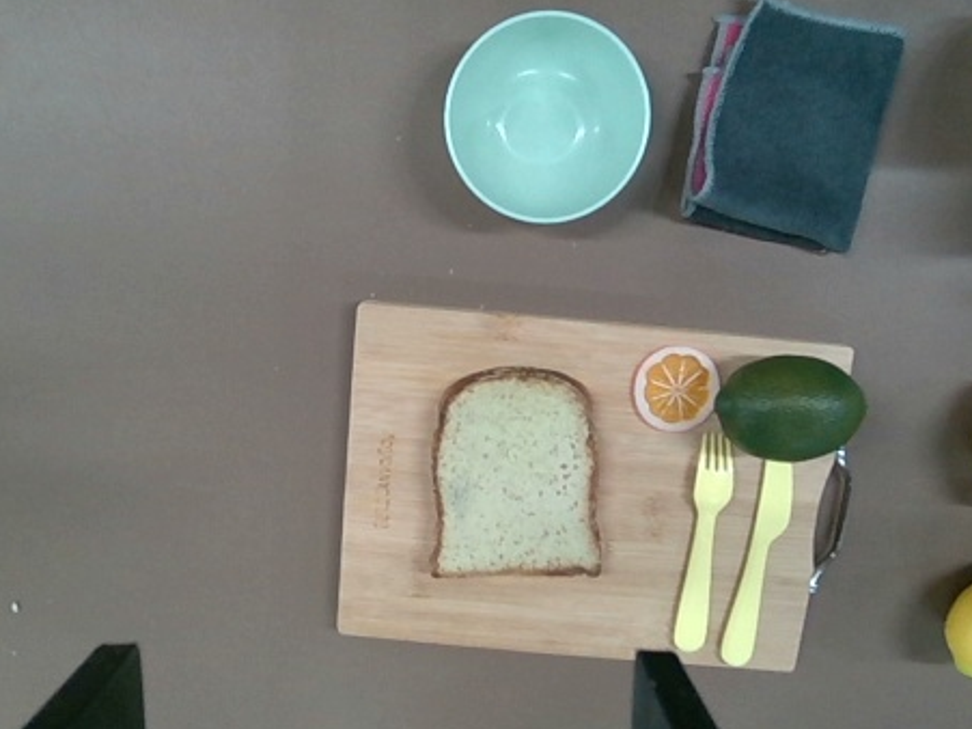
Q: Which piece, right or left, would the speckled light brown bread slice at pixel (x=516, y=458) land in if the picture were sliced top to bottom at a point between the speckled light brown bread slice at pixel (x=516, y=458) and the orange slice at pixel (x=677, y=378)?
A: Left
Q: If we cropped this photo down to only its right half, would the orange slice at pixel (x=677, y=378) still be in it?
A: Yes
